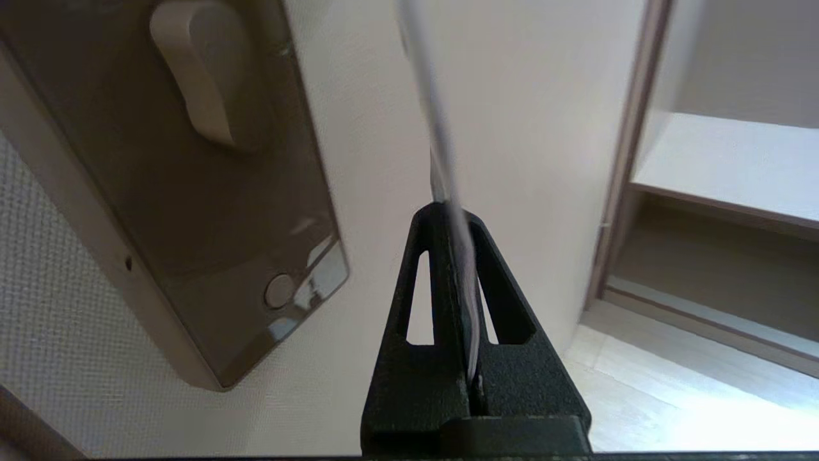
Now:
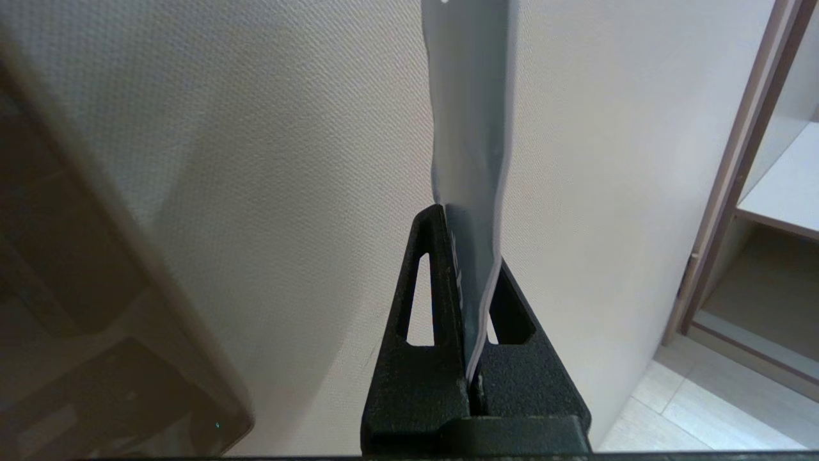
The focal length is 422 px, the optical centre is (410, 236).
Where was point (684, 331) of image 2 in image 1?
[601, 296]
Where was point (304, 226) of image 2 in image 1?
[358, 164]
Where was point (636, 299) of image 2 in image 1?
[567, 262]
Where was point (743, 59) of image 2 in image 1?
[627, 55]
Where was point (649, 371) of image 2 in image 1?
[577, 334]
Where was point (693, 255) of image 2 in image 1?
[604, 224]
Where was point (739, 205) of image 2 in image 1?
[633, 179]
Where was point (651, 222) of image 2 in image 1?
[575, 191]
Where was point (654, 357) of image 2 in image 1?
[579, 321]
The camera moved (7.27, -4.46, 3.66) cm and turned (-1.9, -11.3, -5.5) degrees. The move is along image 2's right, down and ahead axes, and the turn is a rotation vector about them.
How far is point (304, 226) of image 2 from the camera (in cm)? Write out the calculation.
Match in image 1: (358, 164)
Lens distortion: small
With the camera's turn undone = (358, 164) rotated by (1.9, 11.3, 5.5) degrees = (449, 149)
Parallax in x = 449 - 304 = 145 px
Pixels from centre = 449 - 410 = 39 px
Depth = (focal length * move right - pixels from centre * move ahead) / parallax = (422 * 7.27 - 39 * 3.66) / 145 = (3067.94 - 142.74) / 145 = 2925.2 / 145 = 20.2 cm
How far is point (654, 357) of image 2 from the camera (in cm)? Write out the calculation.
Match in image 1: (579, 321)
Lens distortion: small
With the camera's turn undone = (579, 321) rotated by (1.9, 11.3, 5.5) degrees = (674, 336)
Parallax in y = 336 - 357 = -21 px
Pixels from centre = 336 - 236 = 100 px
Depth = (focal length * move down - pixels from centre * move ahead) / parallax = (422 * (-4.46) - 100 * 3.66) / (-21) = (-1882.12 - 366) / (-21) = -2248.12 / (-21) = 107.1 cm
